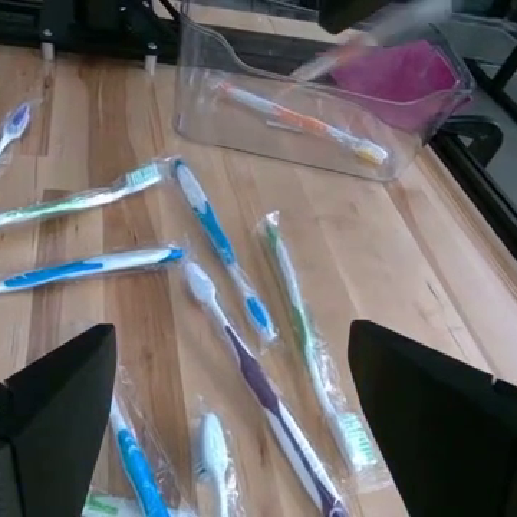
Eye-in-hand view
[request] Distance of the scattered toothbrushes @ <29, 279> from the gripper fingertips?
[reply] Around 0.218 m.
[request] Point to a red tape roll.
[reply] I can't see the red tape roll here.
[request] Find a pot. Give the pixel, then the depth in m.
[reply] I don't see any pot in this image.
